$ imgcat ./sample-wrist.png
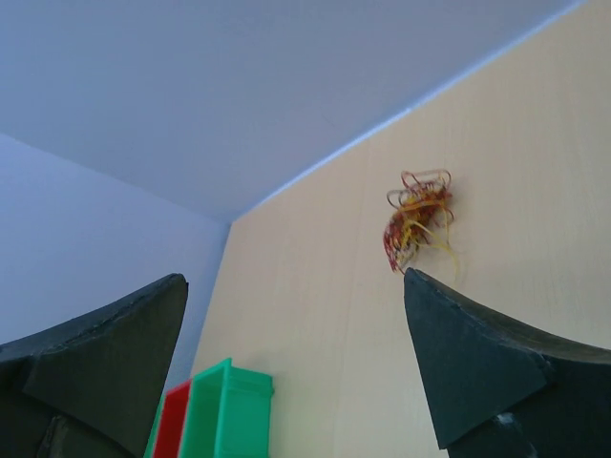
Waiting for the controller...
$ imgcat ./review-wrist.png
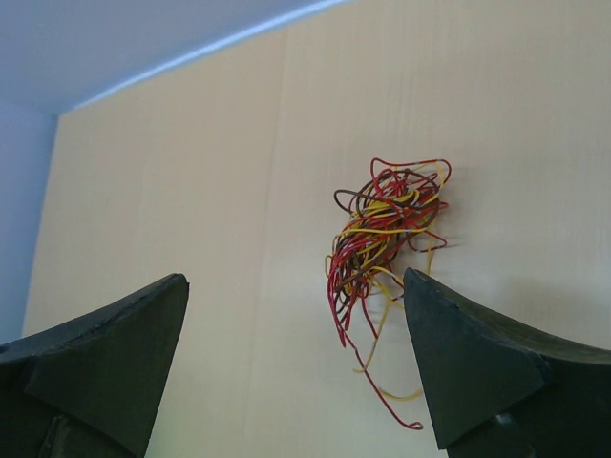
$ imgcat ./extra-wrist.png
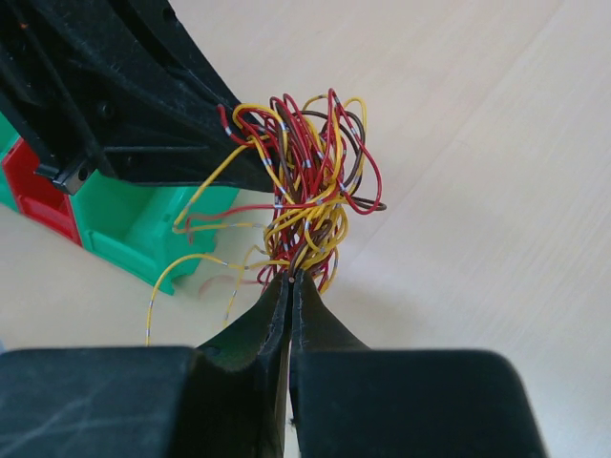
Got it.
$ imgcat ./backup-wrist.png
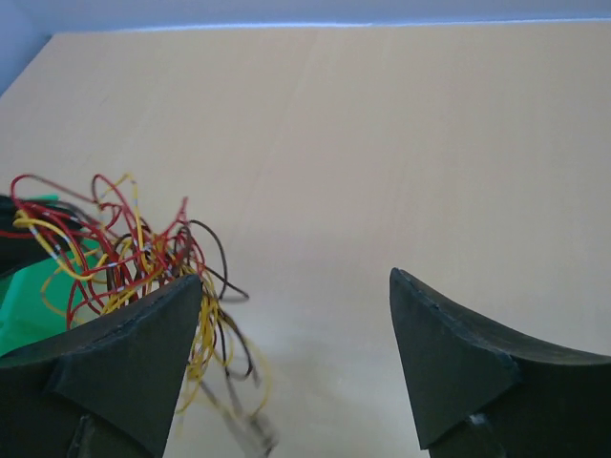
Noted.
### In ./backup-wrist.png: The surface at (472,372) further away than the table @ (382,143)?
no

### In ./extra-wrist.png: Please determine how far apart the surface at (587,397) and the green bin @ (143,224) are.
Approximately 409 mm.

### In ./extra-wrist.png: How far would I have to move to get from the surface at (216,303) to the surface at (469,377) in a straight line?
Estimated: 332 mm.

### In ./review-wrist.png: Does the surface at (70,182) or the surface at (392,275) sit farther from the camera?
The surface at (70,182) is the more distant one.

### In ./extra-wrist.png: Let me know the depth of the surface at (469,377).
That's 32 mm.

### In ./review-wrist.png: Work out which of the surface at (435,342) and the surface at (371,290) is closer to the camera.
The surface at (435,342) is nearer the lens.

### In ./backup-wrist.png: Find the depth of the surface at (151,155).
Looks like 467 mm.

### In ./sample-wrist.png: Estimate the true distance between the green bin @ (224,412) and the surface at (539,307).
My estimate is 380 mm.

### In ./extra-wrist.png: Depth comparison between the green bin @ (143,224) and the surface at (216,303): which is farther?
Looks like the green bin @ (143,224).

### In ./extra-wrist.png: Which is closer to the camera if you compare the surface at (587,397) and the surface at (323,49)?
The surface at (587,397) is closest.

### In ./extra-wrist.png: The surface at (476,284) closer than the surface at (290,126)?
no

